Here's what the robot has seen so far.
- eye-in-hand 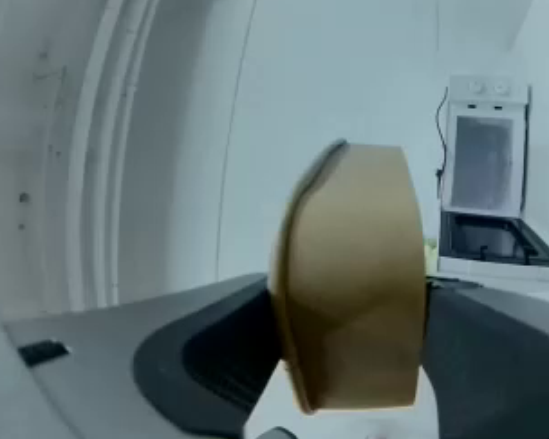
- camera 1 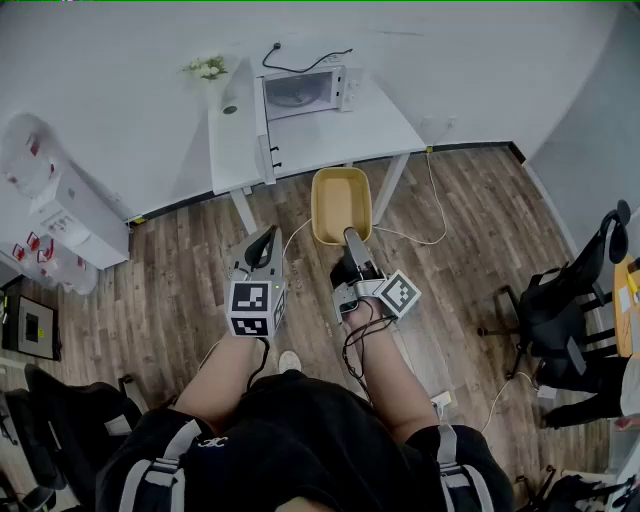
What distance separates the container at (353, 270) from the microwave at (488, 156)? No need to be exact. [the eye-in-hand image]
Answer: approx. 88 cm
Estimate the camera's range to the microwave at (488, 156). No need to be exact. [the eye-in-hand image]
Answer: approx. 67 cm
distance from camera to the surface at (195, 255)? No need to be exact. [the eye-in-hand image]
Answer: approx. 204 cm
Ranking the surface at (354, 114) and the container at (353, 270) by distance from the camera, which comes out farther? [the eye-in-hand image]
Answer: the surface at (354, 114)
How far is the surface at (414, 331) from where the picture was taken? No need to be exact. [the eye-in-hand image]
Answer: approx. 10 cm
